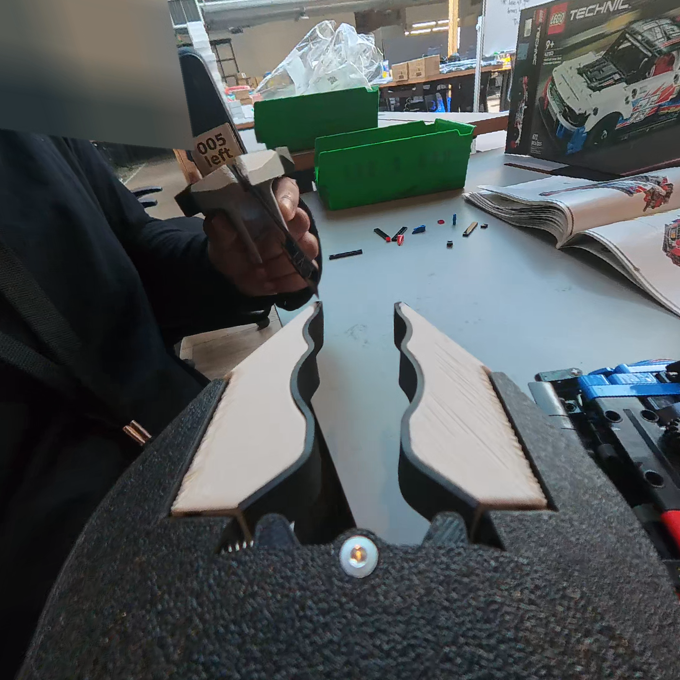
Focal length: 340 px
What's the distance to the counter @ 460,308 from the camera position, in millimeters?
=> 333 mm
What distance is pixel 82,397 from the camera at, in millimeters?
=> 211 mm
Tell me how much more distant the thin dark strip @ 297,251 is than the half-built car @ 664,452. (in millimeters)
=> 83 mm
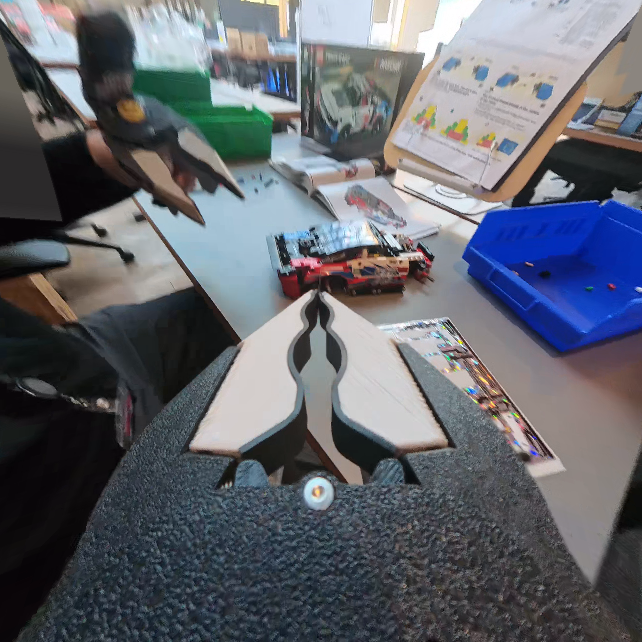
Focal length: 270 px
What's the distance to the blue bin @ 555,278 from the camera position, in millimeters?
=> 472 mm
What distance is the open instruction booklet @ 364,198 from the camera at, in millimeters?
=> 625 mm
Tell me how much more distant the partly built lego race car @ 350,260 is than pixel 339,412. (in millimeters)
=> 314 mm
